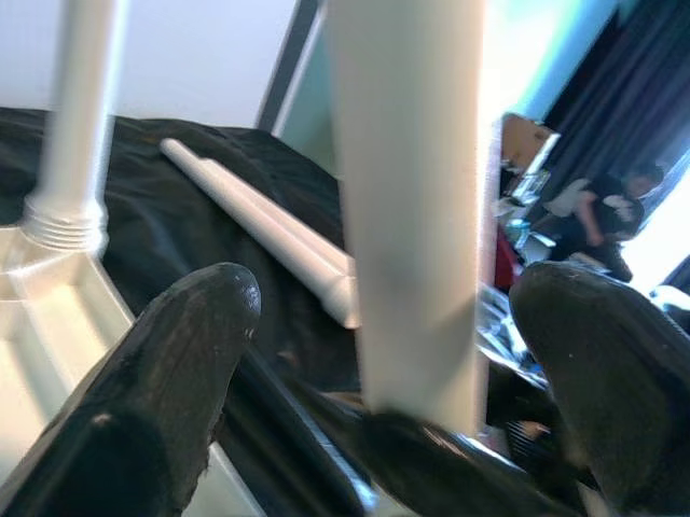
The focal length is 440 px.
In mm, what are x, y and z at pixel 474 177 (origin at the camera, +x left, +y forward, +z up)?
(-26, 89, 17)

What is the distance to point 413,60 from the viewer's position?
0.277 feet

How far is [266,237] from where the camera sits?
1.773 feet

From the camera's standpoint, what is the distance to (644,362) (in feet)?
0.21

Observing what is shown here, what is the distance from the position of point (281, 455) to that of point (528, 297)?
0.825 ft

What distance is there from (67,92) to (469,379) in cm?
29.7

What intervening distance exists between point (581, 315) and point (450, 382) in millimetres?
32

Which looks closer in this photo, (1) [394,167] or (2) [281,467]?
(1) [394,167]

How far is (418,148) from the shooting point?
88 millimetres

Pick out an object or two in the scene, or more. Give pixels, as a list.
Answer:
- person [604,210]

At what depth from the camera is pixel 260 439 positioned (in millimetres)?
298

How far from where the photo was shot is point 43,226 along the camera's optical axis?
296mm

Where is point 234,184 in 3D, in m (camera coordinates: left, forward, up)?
(0.163, 0.614, 0.106)

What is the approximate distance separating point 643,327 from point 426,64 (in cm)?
6.1

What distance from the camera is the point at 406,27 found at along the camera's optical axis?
0.08 metres

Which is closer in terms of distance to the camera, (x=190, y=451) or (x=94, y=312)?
(x=190, y=451)

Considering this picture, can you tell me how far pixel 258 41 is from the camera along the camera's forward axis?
832 mm

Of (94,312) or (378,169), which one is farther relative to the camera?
(94,312)
